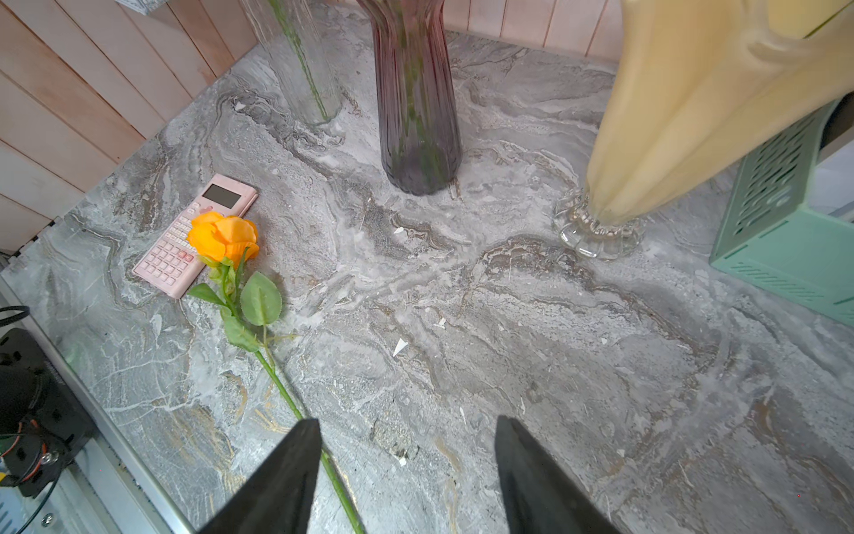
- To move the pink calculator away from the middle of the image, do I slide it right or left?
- left
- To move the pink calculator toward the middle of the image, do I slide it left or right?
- right
